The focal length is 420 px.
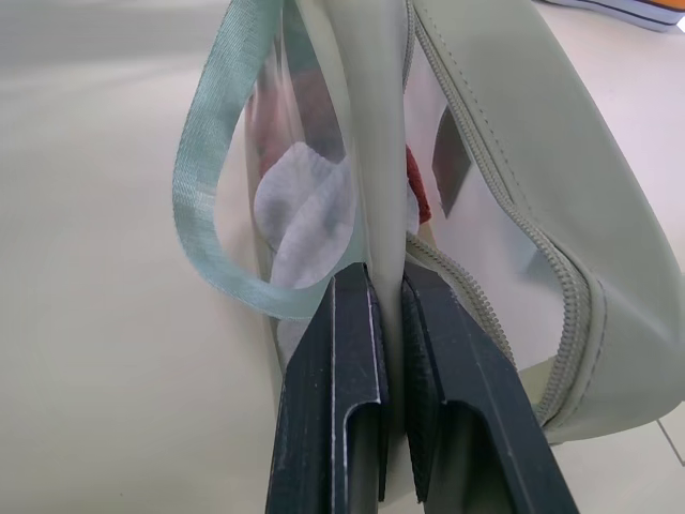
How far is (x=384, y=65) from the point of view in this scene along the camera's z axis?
87 mm

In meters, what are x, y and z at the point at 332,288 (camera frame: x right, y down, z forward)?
(-0.001, 0.006, 0.076)

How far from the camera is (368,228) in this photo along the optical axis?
0.08 meters

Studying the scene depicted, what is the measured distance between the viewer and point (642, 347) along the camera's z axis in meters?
0.09

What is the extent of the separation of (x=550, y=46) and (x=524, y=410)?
0.11 m

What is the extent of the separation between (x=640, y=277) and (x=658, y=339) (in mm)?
15

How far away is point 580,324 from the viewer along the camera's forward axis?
8.2 cm

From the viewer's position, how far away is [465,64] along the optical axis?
114mm

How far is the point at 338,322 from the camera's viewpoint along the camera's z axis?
6.8 centimetres

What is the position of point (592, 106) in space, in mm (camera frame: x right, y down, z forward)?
(69, -41, 113)

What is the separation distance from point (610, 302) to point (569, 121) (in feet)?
0.17

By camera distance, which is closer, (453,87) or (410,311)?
(410,311)

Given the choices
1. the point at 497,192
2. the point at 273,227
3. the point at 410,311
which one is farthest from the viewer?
the point at 273,227

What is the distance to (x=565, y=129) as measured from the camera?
110 millimetres

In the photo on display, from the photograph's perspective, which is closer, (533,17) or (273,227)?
(533,17)

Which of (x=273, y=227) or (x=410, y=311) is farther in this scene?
(x=273, y=227)

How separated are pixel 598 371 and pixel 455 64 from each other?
0.272 feet

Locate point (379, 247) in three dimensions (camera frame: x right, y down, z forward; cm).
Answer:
(0.8, -0.2, 8.1)

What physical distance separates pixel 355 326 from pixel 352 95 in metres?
0.05

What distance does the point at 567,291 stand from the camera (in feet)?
0.29

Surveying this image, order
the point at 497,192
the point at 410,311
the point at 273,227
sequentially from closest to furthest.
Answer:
the point at 410,311 → the point at 497,192 → the point at 273,227

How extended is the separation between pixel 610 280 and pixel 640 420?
31mm

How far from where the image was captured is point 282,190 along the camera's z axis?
186mm
